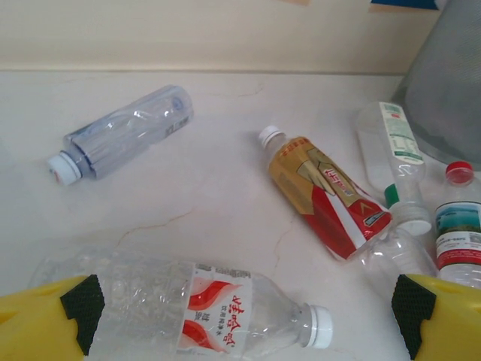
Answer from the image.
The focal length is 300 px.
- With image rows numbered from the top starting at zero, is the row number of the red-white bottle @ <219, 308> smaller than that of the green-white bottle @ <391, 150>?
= no
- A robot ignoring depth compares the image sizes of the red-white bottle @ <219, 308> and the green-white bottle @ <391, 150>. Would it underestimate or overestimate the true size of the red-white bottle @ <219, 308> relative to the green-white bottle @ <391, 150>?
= overestimate
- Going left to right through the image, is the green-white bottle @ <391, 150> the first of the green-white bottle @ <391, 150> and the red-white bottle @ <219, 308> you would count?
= no
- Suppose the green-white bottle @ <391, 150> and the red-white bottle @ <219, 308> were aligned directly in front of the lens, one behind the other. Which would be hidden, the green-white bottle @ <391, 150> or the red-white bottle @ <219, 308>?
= the green-white bottle
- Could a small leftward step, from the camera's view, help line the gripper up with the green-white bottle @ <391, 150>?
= no
